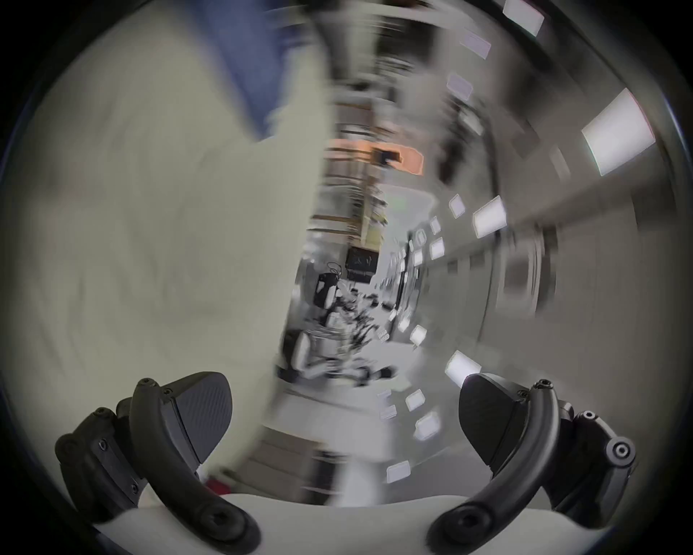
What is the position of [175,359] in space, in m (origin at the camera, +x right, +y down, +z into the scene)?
(-0.362, 0.172, 0.311)

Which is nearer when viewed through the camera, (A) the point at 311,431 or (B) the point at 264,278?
(B) the point at 264,278

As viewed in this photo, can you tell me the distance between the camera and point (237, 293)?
52.9cm

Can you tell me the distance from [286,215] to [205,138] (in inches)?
18.57

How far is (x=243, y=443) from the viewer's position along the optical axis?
0.70m

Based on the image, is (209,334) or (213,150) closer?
(213,150)

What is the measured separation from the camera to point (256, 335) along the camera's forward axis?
73.7 centimetres

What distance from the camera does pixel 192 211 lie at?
0.29 metres

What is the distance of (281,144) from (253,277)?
0.42m

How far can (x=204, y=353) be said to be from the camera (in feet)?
1.36

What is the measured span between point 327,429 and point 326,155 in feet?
10.14

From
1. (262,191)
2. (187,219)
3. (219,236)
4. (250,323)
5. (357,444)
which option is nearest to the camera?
(187,219)

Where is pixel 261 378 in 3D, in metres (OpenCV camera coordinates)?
(-0.435, 0.511, 0.911)

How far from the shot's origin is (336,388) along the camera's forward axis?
3386 millimetres

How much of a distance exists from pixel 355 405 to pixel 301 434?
4.013 ft

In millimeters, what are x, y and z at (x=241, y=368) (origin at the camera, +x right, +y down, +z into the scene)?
(-393, 337, 657)

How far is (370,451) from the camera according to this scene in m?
2.10

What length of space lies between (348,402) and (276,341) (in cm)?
276.2

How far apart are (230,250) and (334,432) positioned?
9.496ft

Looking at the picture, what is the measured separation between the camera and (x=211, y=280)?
400 mm

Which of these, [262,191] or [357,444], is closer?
[262,191]

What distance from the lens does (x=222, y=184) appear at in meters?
0.34

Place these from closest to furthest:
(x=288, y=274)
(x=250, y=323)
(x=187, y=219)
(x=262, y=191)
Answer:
(x=187, y=219) → (x=262, y=191) → (x=250, y=323) → (x=288, y=274)
